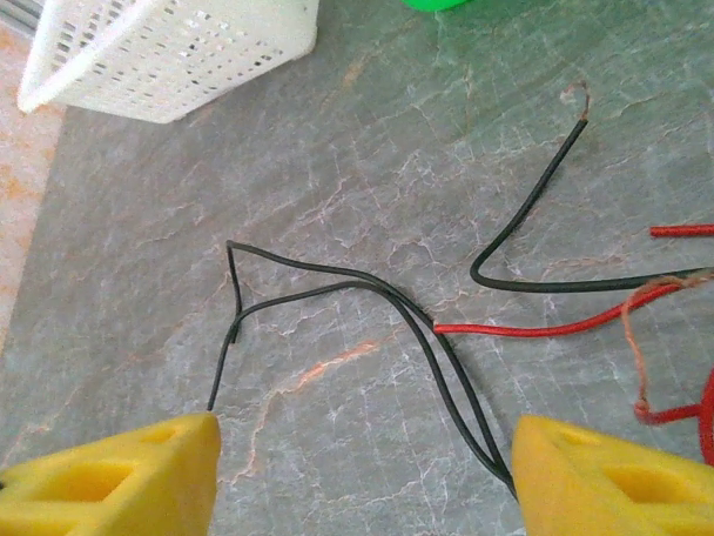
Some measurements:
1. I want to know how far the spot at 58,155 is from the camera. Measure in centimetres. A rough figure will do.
Approximately 63 cm.
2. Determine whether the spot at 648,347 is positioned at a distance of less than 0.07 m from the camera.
No.
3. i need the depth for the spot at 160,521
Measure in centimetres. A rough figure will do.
Approximately 7 cm.
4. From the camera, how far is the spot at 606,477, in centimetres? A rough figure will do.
Approximately 7 cm.
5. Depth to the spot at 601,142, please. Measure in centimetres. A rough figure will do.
Approximately 18 cm.
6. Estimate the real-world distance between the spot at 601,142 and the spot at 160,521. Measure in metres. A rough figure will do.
Approximately 0.19 m.
